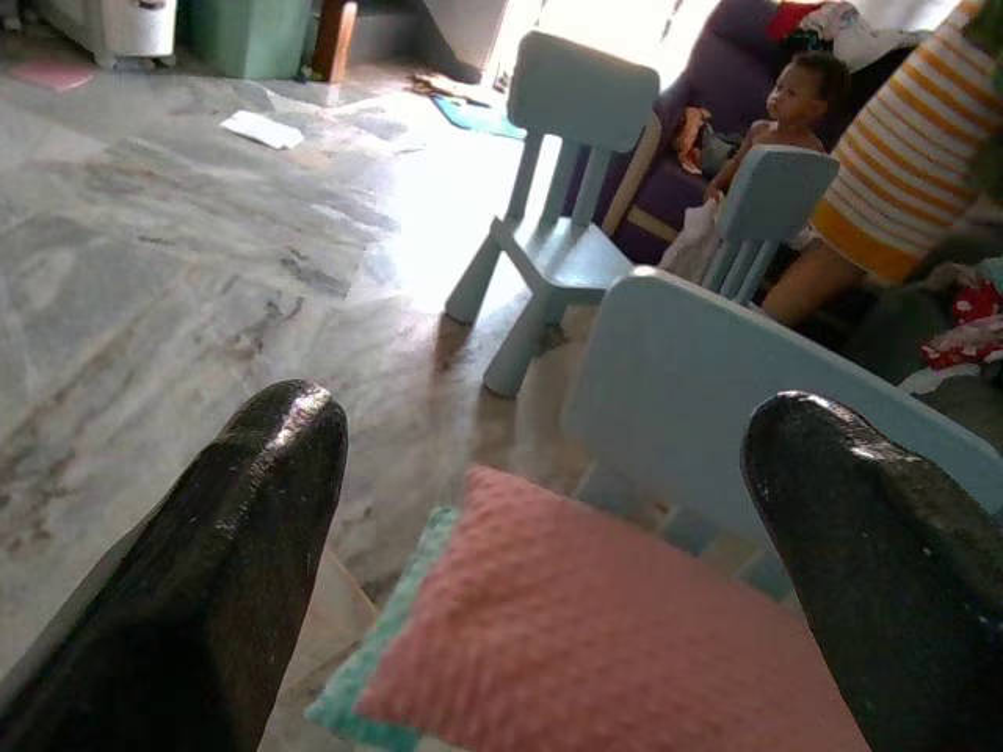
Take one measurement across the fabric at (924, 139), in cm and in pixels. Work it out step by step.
True size ≈ 25.7 cm
Edge pixels: (872, 98), (966, 172)
Size in the image = √((966 - 872)² + (172 - 98)²) = 120 px
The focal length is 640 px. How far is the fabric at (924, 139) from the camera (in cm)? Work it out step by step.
Distance = focal length × true size / size in the image = 640 × 25.7 / 120 = 137.1 cm
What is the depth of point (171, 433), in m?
1.018
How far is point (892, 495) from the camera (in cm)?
7.2
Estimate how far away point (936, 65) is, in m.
1.300
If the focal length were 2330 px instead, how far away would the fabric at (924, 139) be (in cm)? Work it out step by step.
Distance = focal length × true size / size in the image = 2330 × 25.7 / 120 = 499.0 cm
